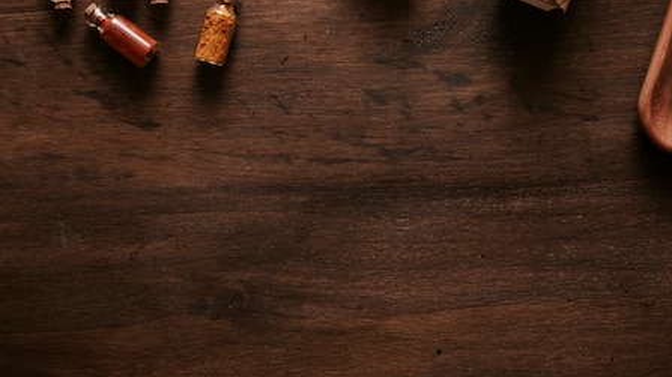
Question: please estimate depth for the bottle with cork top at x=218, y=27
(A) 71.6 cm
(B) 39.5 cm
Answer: A

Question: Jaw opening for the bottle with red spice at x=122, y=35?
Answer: 1.6 cm

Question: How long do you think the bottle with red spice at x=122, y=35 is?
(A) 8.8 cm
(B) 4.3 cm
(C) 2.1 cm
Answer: B

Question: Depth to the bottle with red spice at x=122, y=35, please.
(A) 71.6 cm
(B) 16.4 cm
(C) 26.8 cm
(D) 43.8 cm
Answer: A

